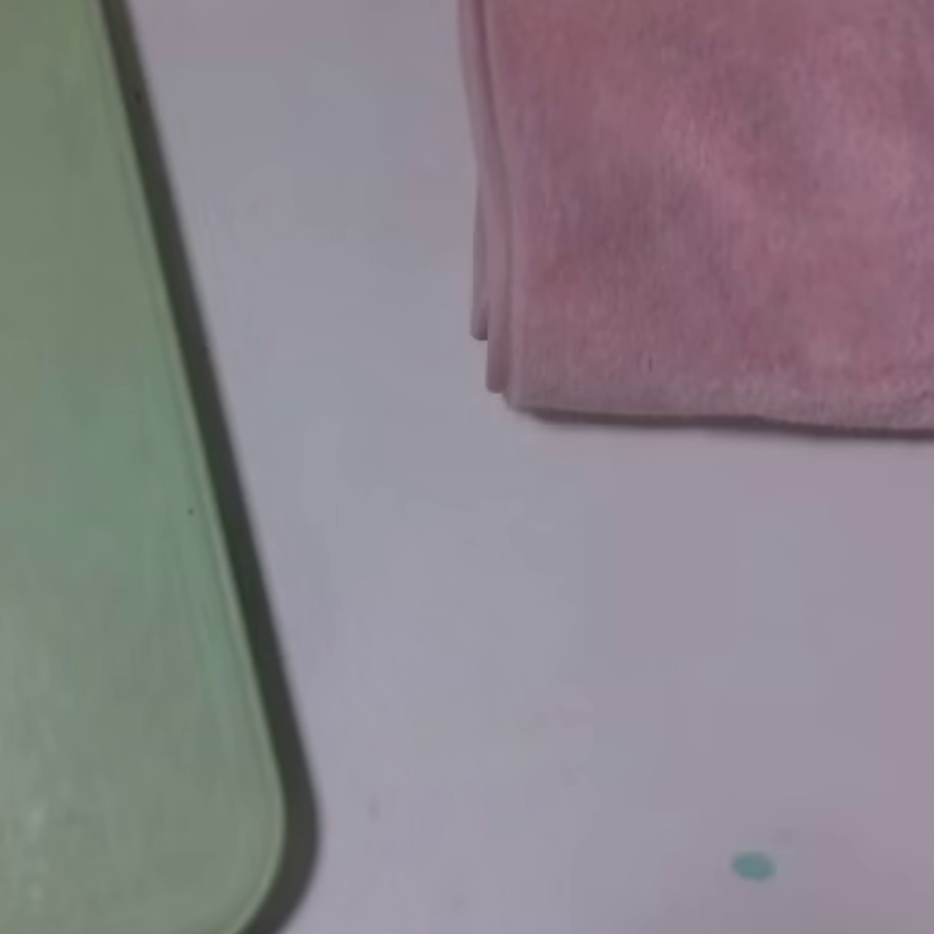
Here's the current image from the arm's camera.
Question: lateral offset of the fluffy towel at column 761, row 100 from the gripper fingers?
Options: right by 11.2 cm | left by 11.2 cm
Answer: right by 11.2 cm

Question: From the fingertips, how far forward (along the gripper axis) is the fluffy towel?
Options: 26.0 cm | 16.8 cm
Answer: 26.0 cm

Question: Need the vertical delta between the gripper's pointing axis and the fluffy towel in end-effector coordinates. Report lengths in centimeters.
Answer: Up by 1.9 cm

